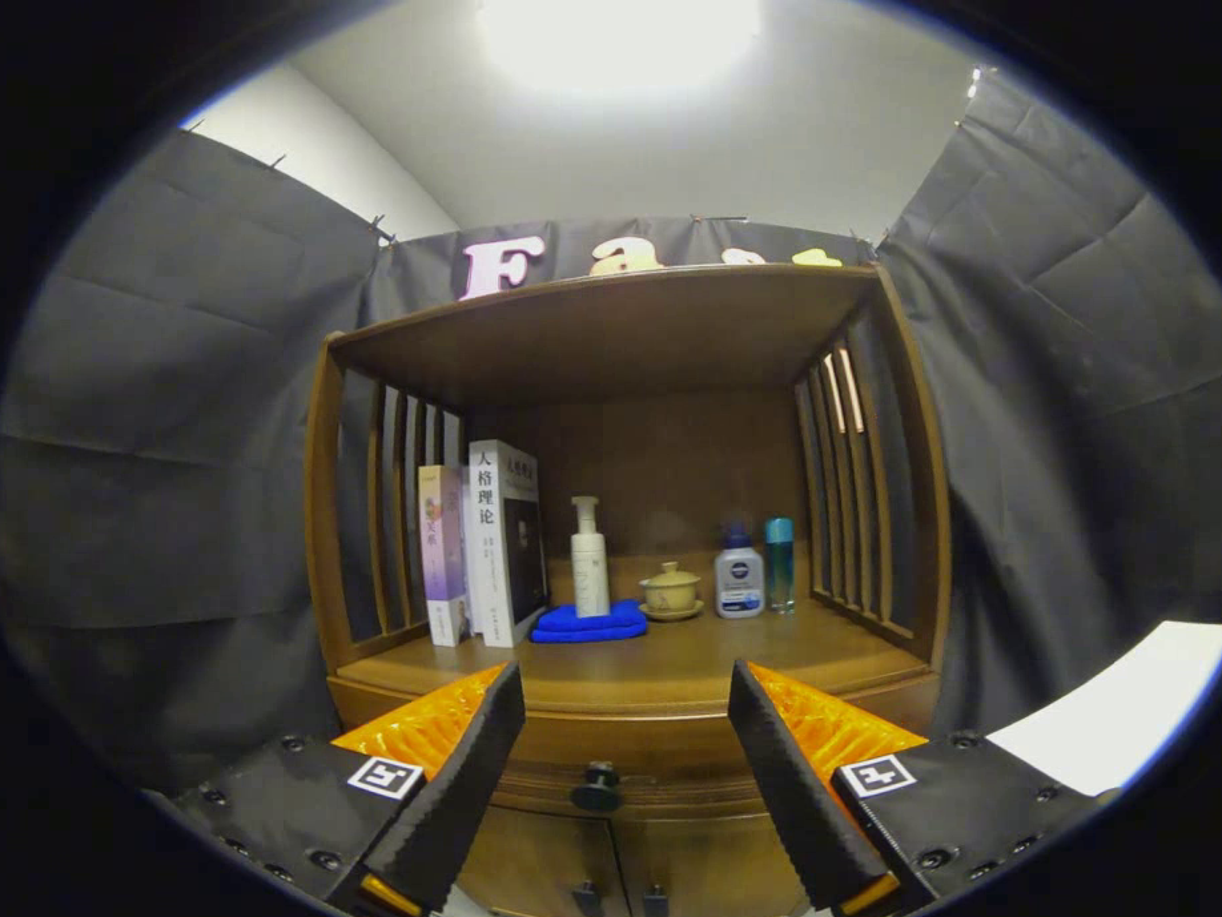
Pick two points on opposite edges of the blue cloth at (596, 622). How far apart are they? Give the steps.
Physical size: about 12.9 cm
Edges: (536, 627), (645, 618)
Size in pixels = sqrt((645 - 536)^2 + (627 - 618)^2) = 109 px
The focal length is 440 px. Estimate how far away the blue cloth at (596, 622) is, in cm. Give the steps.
Distance from the camera = focal length * physical size / size in pixels = 440 * 12.9 / 109 = 52.1 cm
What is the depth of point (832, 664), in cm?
33.1
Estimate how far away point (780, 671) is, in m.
0.340
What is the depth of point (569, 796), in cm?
27.7
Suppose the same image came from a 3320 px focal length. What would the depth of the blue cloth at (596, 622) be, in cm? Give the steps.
Distance from the camera = focal length * physical size / size in pixels = 3320 * 12.9 / 109 = 392.9 cm
